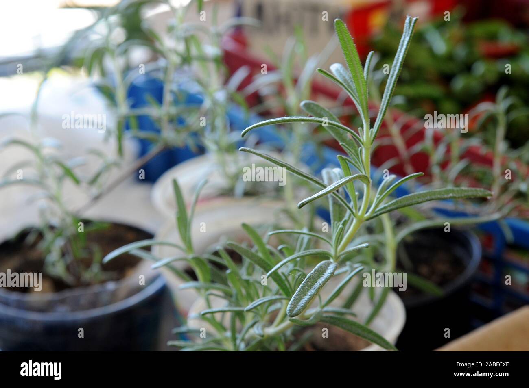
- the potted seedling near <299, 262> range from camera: 28.0 centimeters.
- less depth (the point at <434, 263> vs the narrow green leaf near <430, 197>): The narrow green leaf near <430, 197>.
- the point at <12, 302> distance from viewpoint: 36.6 centimeters.
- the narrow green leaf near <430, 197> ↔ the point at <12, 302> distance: 20.3 centimeters.
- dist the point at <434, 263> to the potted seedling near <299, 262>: 14.7 centimeters.
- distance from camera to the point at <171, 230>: 38.2 centimeters.
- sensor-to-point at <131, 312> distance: 36.3 centimeters.
